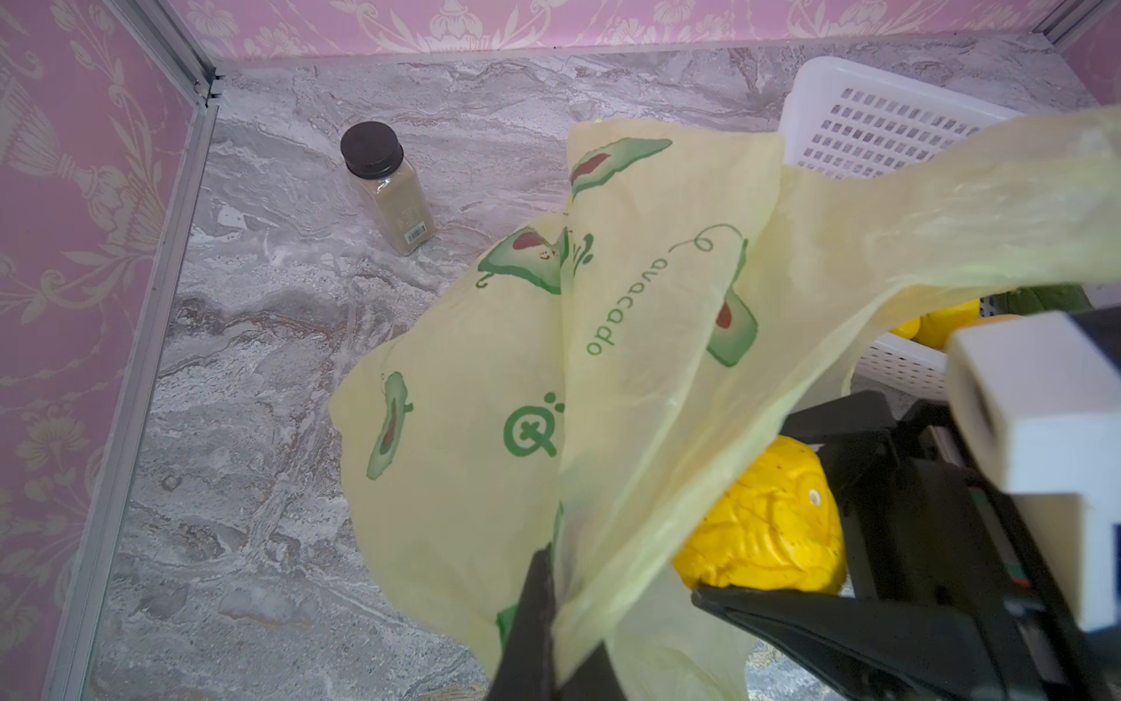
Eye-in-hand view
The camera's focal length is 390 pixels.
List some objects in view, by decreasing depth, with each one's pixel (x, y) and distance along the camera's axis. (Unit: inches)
- white plastic basket: [840, 118], 15.5 in
- bottle with black cap: [372, 151], 11.7 in

